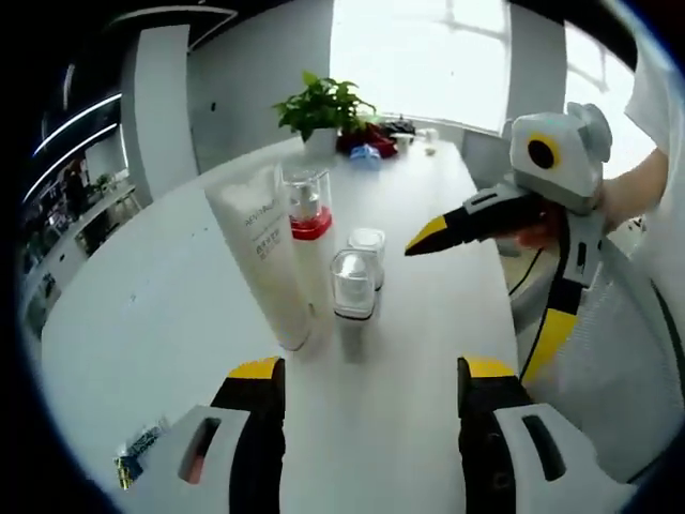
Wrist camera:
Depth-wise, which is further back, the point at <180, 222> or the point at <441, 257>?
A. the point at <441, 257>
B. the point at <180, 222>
B
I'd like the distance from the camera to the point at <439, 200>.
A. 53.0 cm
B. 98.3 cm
A
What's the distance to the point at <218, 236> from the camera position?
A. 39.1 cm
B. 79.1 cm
A
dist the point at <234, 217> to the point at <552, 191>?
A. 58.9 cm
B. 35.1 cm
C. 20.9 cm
C
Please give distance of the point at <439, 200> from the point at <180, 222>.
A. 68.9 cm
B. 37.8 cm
A
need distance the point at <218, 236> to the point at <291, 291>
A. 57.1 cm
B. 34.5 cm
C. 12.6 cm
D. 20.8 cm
B
